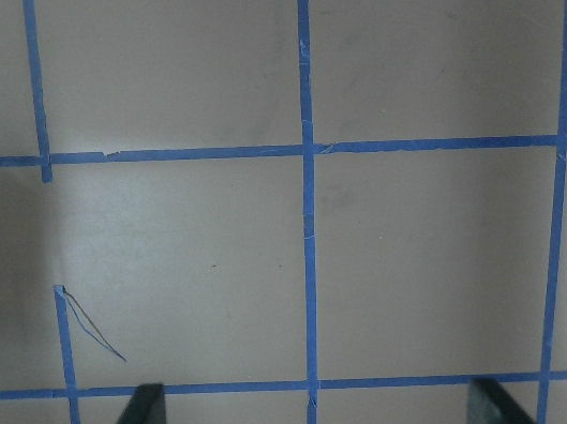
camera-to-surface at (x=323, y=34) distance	448 mm
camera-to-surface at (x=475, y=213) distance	482 mm
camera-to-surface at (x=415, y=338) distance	505 mm
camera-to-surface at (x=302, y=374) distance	510 mm
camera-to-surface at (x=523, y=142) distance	470 mm
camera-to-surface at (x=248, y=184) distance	472 mm
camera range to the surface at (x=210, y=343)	501 mm
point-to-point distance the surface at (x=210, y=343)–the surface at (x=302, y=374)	99 mm
